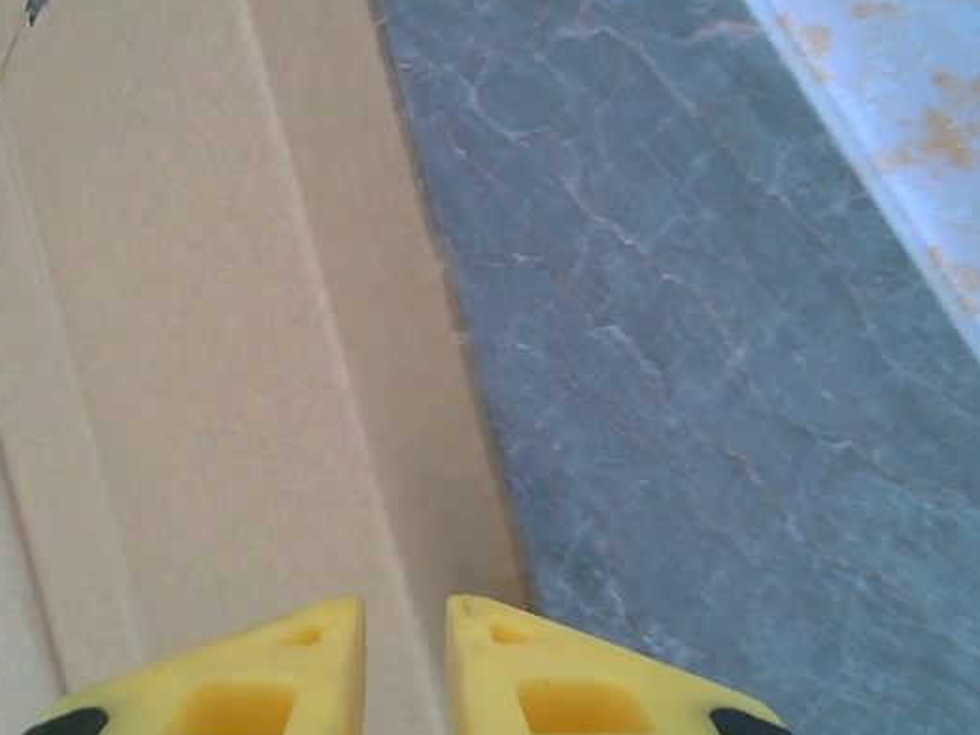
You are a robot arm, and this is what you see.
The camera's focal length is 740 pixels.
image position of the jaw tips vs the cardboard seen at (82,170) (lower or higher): Lower.
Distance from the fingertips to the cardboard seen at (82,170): 7.9 inches.
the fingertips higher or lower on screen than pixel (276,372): Lower.
